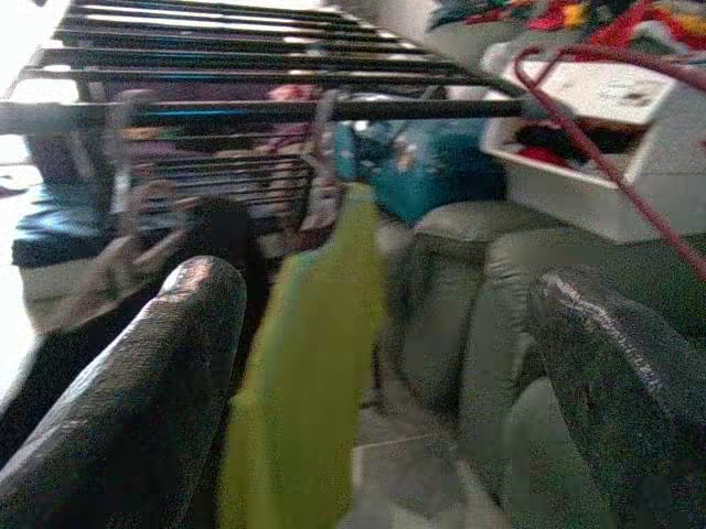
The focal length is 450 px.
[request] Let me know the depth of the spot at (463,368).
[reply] approx. 91.5 cm
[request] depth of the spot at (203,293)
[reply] approx. 8.0 cm
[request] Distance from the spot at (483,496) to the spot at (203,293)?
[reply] approx. 101.3 cm
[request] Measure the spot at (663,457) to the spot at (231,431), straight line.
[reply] approx. 27.7 cm
